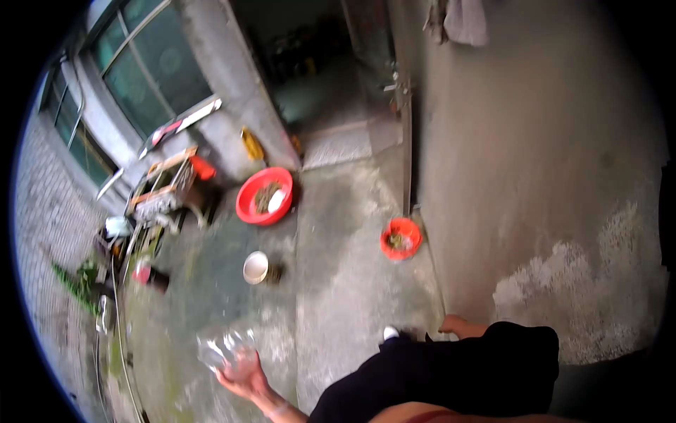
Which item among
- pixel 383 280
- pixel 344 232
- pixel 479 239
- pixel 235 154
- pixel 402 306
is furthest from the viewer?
pixel 235 154

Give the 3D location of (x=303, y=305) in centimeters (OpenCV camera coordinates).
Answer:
(-29.7, 63.4, 141.1)

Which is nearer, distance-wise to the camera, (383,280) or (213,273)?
(383,280)

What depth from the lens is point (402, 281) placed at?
4.434ft

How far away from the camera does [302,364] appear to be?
113.5cm

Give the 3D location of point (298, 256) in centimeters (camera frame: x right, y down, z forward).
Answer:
(-36.4, 32.6, 163.8)

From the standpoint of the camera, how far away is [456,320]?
1.688ft

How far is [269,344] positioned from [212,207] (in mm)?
1617

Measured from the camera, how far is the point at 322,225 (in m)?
1.750

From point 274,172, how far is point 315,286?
3.898 feet

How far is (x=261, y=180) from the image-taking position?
2024 millimetres

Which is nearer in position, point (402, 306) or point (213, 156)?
point (402, 306)

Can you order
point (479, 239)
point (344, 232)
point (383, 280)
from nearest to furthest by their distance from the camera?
point (479, 239), point (383, 280), point (344, 232)

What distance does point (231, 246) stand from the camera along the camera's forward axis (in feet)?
6.207

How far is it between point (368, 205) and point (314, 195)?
507mm

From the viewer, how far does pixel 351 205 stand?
71.29 inches

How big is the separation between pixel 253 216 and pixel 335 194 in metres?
0.784

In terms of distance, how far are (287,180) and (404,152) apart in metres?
1.181

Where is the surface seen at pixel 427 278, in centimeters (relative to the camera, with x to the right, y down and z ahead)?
(53.7, 41.6, 129.6)

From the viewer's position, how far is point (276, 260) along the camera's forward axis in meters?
1.713

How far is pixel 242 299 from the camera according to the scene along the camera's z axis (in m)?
1.524

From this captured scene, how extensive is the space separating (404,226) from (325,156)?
1199 mm
